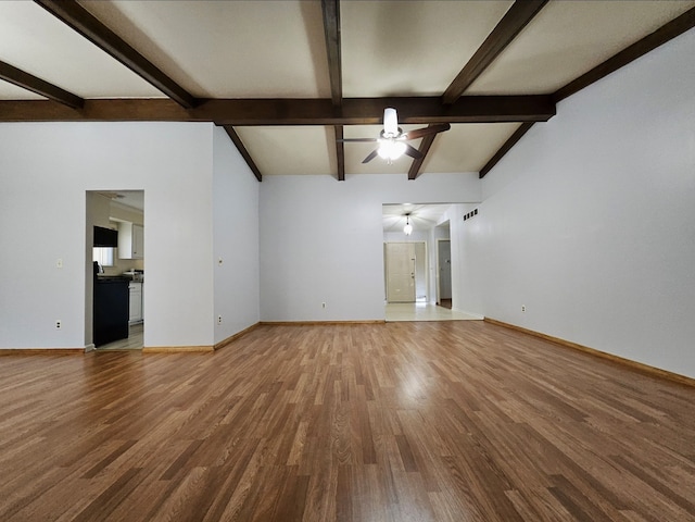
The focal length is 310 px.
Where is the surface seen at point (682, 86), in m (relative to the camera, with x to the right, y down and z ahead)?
(2.71, -1.41, 2.55)

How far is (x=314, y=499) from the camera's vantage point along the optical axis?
4.03 feet

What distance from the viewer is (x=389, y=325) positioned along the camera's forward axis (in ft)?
18.5

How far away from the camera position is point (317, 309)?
5906 mm

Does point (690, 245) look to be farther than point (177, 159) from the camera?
No

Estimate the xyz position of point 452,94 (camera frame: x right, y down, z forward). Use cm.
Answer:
(123, -196, 369)

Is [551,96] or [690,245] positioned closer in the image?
[690,245]

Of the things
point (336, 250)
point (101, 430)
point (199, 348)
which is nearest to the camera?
point (101, 430)

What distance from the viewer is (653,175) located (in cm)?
280

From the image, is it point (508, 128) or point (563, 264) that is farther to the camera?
point (508, 128)

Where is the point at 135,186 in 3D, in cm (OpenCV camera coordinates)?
(-266, -93, 395)

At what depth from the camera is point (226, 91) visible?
3.75 metres

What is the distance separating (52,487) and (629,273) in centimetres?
437

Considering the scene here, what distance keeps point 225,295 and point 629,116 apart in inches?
193

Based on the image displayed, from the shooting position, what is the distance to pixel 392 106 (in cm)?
399

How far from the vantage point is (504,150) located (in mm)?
5199

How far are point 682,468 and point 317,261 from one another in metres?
5.06

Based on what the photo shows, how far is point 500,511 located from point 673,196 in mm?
3011

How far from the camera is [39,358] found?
3650 millimetres

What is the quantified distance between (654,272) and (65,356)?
246 inches

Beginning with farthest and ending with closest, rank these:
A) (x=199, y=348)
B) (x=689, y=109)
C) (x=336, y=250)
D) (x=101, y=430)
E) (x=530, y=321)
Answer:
(x=336, y=250)
(x=530, y=321)
(x=199, y=348)
(x=689, y=109)
(x=101, y=430)

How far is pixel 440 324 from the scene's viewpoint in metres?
5.65

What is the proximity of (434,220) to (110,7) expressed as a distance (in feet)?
26.3
